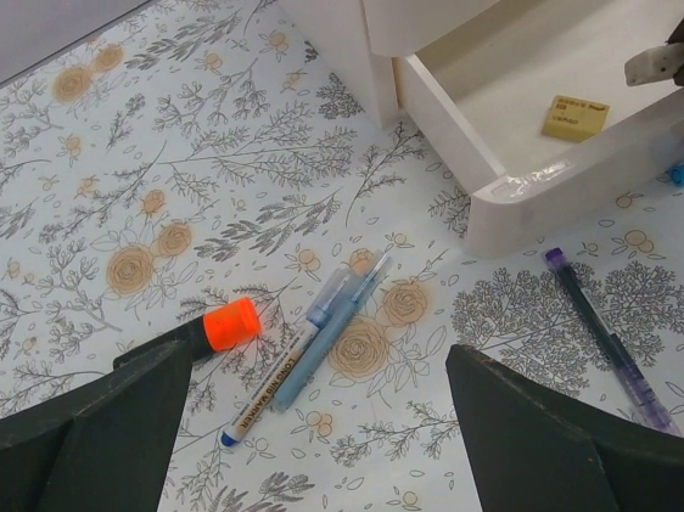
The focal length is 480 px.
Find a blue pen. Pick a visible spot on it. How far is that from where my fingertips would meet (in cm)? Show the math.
Where the fingertips would meet: pixel (318, 354), depth: about 14.9 cm
Blue pen: pixel (349, 307), depth: about 29.8 cm
Forward = object depth - fingertip depth = 29.8 - 14.9 = 14.9 cm
Right of the fingertips: about 1.8 cm
Down from the fingertips: about -1.1 cm
Straight-line distance = sqrt(forward^2 + right^2 + down^2) = sqrt(14.9^2 + 1.8^2 + (-1.1)^2) = 15.0 cm
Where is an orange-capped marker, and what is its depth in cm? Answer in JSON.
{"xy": [228, 325], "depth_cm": 30.7}
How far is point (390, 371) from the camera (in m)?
0.292
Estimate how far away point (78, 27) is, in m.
0.456
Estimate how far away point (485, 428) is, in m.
0.117
